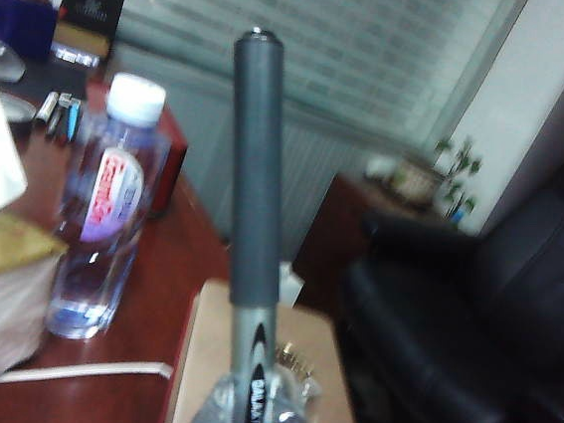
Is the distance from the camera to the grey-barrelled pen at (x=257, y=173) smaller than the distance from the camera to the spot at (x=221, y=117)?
yes

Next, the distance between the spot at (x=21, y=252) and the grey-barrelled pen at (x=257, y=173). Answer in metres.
0.218 metres

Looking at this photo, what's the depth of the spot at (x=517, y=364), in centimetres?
111.9 centimetres

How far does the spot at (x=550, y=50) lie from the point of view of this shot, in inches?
55.5 inches

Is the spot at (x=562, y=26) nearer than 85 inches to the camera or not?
yes

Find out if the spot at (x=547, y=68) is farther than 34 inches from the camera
yes

